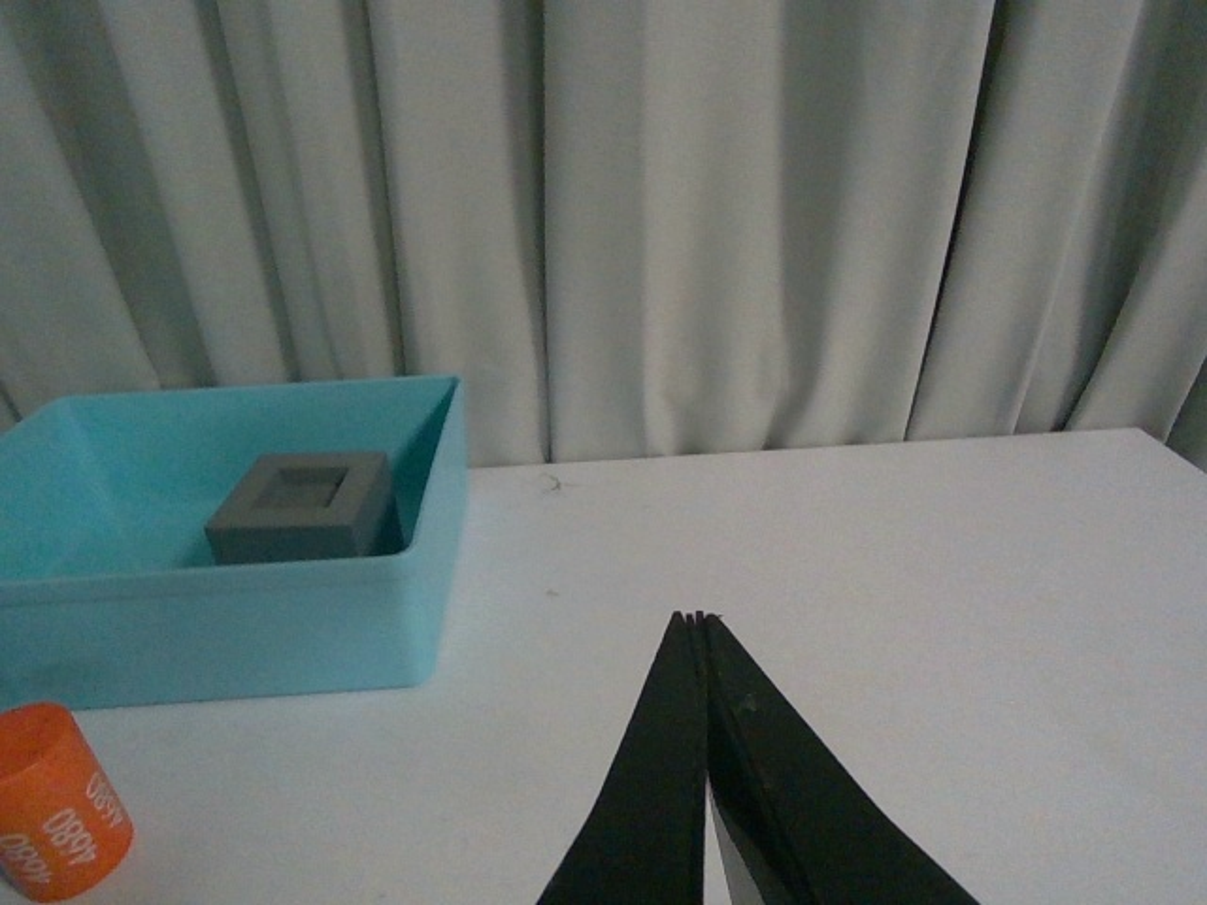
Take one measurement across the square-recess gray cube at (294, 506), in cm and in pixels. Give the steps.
Physical size ≈ 11.1 cm
Opposite edges: (218, 511), (393, 501)
Apparent size = √((393 - 218)² + (511 - 501)²) = 175 px
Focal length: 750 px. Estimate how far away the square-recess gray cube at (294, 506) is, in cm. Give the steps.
Depth = focal length · physical size / apparent size = 750 · 11.1 / 175 = 47.6 cm
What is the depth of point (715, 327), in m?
0.627
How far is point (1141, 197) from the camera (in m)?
0.582
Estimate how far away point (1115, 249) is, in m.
0.610
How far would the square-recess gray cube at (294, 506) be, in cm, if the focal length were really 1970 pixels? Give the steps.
Depth = focal length · physical size / apparent size = 1970 · 11.1 / 175 = 125.0 cm
